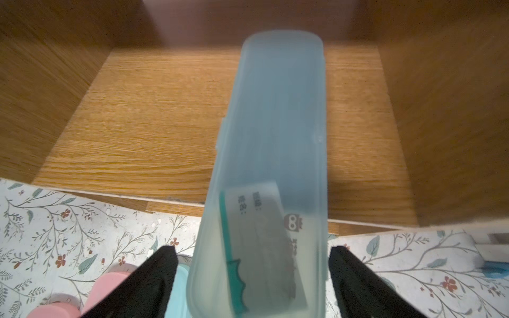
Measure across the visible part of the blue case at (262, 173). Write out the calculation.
Actual size ~ 7.5 cm
Opposite edges: (212, 173), (326, 175)
Size in pixels = sqrt((326 - 212)**2 + (175 - 173)**2) = 114 px
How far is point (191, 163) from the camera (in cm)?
14.7
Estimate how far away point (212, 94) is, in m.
0.17
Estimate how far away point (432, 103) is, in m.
0.11
